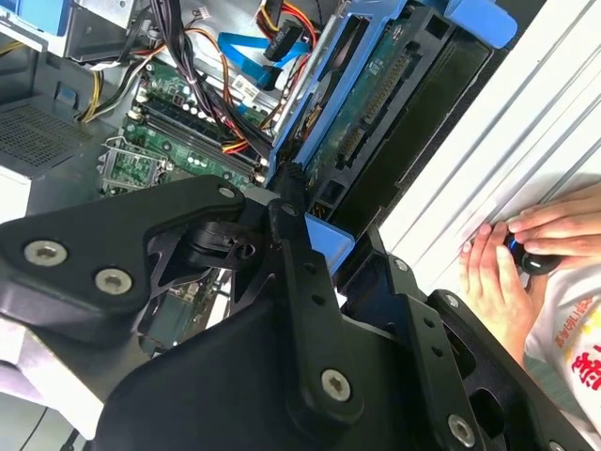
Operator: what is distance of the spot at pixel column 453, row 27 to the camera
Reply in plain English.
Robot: Looking through the camera, the spot at pixel column 453, row 27 is about 3.9 inches away.
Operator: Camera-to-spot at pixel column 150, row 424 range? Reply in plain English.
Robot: The spot at pixel column 150, row 424 is at a depth of 2.0 inches.
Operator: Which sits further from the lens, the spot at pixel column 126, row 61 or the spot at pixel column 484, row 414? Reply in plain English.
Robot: Looking at the spot at pixel column 484, row 414 and the spot at pixel column 126, row 61, the one further back is the spot at pixel column 126, row 61.
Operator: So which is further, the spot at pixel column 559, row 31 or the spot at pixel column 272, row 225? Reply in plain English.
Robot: When the spot at pixel column 559, row 31 and the spot at pixel column 272, row 225 are compared by camera distance, the farther is the spot at pixel column 559, row 31.
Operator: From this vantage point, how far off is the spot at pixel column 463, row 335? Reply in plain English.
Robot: The depth of the spot at pixel column 463, row 335 is 4.2 inches.
